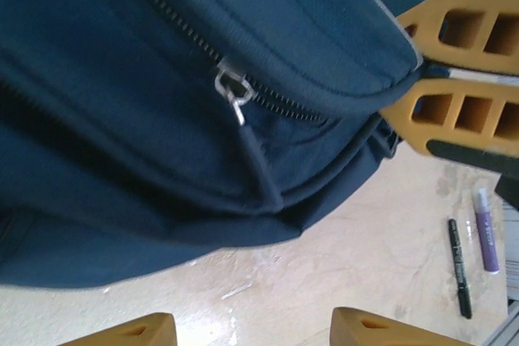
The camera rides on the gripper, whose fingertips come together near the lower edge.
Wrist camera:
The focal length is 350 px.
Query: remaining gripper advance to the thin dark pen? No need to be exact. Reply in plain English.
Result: The remaining forward travel before the fingers are even with the thin dark pen is 290 mm.
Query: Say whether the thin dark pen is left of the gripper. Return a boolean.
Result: False
